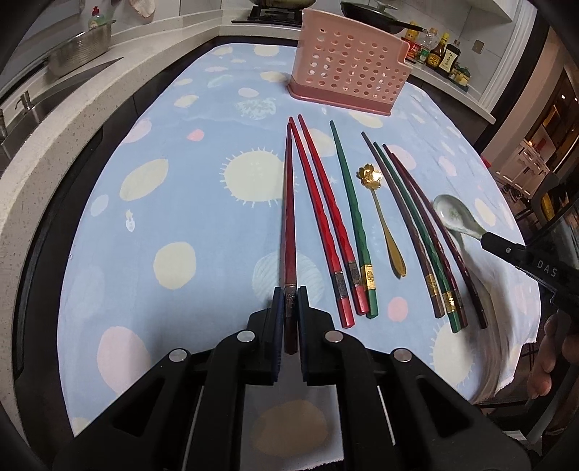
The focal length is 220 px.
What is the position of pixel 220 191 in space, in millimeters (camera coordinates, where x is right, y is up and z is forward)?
(-57, 36, 174)

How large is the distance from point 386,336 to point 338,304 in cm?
4.5

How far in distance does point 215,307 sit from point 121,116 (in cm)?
29.6

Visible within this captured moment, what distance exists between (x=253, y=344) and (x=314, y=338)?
22 millimetres

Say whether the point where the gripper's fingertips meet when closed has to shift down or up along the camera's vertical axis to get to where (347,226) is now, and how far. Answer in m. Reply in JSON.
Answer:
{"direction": "up", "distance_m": 0.041}

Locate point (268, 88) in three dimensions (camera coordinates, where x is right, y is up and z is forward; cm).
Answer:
(-3.3, 22.4, 28.8)

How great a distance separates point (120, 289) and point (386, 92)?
0.424m

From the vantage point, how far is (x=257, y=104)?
0.835ft

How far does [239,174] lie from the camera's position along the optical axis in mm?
186

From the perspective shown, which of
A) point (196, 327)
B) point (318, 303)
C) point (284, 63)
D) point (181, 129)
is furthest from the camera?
point (284, 63)

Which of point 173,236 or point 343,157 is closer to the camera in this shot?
point 173,236

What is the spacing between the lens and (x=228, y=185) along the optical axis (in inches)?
7.03

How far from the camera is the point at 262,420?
9.7cm

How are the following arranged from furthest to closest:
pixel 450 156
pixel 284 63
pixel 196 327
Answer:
pixel 284 63, pixel 450 156, pixel 196 327

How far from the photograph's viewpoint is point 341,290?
148mm

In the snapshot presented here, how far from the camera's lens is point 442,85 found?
23.55 inches

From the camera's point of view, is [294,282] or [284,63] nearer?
[294,282]

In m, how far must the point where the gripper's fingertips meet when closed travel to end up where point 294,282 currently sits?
0.011

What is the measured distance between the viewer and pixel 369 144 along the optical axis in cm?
25.2

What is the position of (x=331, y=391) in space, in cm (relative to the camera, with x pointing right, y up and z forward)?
(2.6, -9.8, 11.3)

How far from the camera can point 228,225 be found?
161 millimetres

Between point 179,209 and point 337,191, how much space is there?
0.450 ft

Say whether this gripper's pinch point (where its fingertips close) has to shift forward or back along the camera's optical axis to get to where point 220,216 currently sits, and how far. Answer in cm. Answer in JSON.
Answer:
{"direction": "forward", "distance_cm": 3.2}

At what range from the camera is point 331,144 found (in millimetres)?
236

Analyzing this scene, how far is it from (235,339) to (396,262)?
0.146 metres

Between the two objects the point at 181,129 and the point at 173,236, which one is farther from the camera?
the point at 181,129

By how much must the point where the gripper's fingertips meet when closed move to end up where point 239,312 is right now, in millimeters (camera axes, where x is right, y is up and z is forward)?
(-31, -14, 1)
